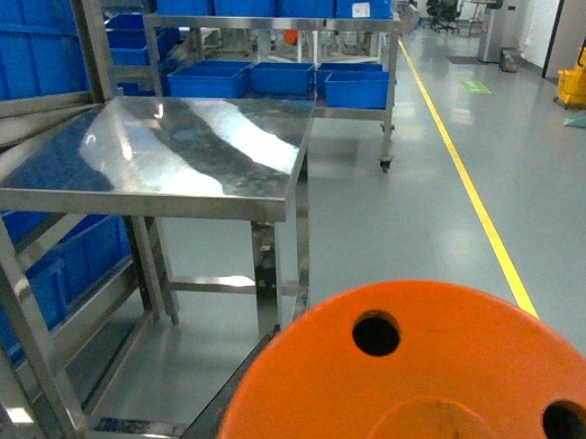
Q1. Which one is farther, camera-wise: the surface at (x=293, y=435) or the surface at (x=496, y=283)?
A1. the surface at (x=496, y=283)

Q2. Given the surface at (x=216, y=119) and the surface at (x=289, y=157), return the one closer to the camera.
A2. the surface at (x=289, y=157)

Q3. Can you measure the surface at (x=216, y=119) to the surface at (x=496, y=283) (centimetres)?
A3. 138.1 centimeters

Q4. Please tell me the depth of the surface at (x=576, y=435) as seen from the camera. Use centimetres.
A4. 6.6 centimeters

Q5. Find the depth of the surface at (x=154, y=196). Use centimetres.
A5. 71.5 centimeters

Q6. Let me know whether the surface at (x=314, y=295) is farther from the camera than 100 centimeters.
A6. yep

